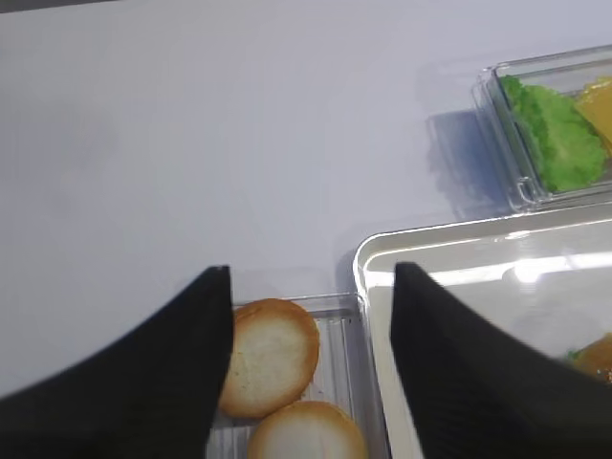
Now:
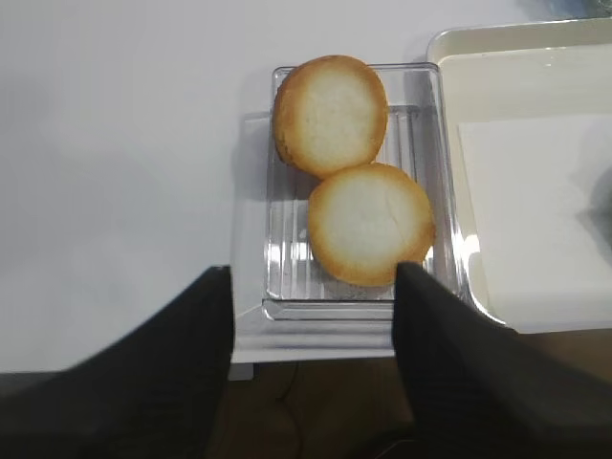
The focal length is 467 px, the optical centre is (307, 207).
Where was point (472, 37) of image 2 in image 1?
[396, 239]
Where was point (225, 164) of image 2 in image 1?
hidden
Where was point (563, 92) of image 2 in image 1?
[486, 285]
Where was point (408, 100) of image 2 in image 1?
[341, 305]
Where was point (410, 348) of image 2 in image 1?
on the gripper
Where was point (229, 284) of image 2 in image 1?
on the gripper
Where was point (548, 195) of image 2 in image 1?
hidden
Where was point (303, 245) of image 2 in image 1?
out of view
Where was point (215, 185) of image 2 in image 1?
hidden
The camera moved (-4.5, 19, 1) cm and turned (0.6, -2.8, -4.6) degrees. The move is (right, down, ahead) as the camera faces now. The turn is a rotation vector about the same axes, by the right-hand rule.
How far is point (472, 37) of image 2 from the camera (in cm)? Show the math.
Same point in image 1: (396, 239)
Lens distortion: small
Without the rotation = (396, 239) rotated by (-0.6, 2.8, 4.6) degrees = (417, 252)
Disparity in y = 252 - 37 = 215 px
Pixels from centre = 252 - 207 = 45 px
Depth = (focal length × move down - pixels from centre × move ahead) / disparity = (467 × 19 - 45 × 1) / 215 = (8873 - 45) / 215 = 8828 / 215 = 41.1 cm
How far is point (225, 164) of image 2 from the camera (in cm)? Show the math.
Same point in image 1: hidden, so can't triangulate
Estimated depth ≈ 40.7 cm
